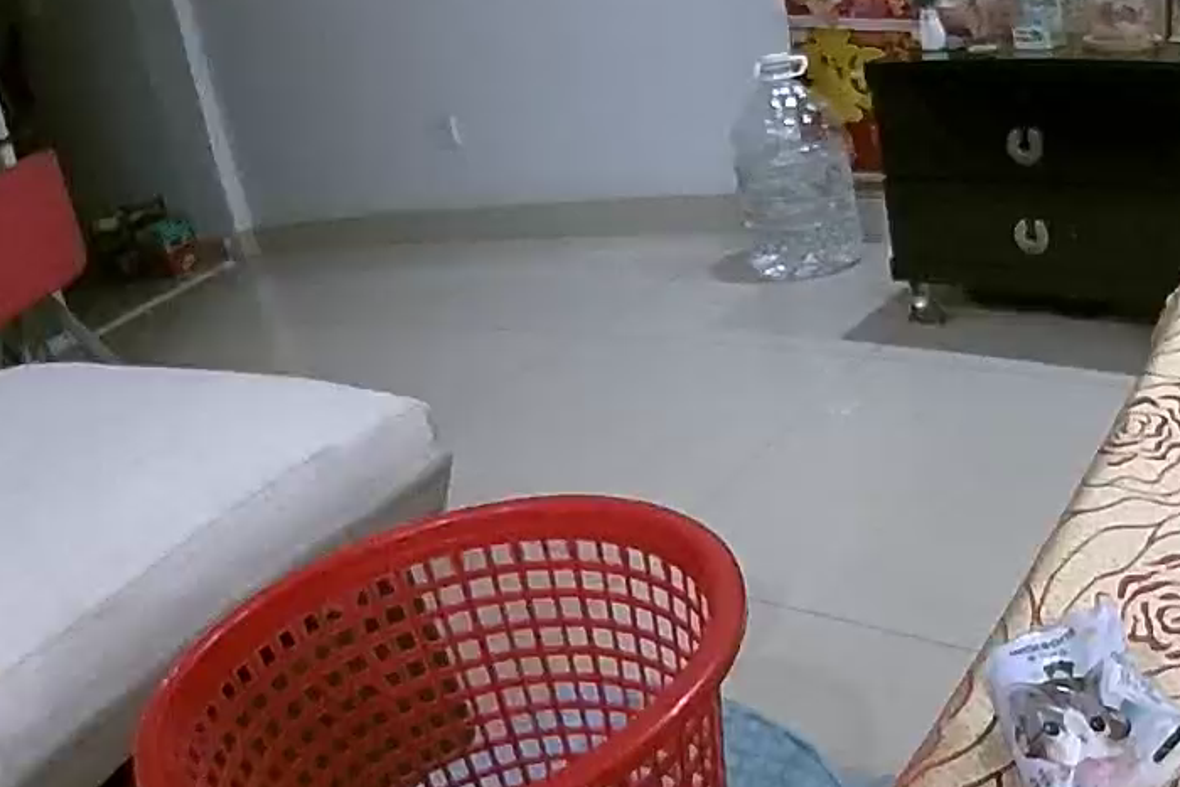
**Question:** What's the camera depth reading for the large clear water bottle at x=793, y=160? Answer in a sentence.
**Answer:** From the viewpoint of this photo, the large clear water bottle at x=793, y=160 is 187.9 centimeters away.

